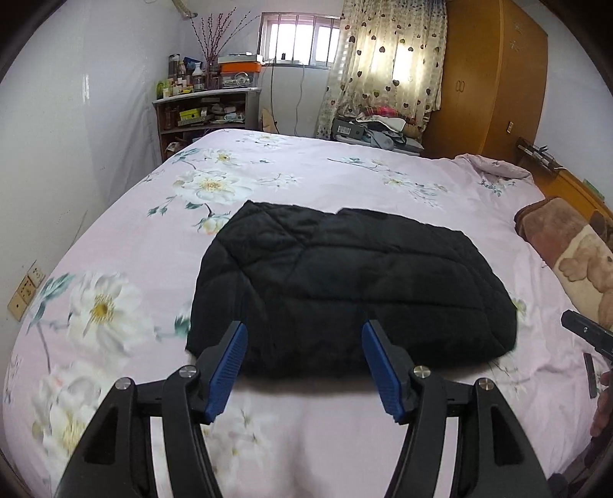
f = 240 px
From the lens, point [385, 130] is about 1.368 m away.
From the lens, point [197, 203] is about 0.450 m away.
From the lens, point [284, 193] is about 0.543 m away.
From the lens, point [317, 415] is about 0.218 m away.
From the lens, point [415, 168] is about 0.895 m away.
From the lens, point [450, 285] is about 0.262 m away.
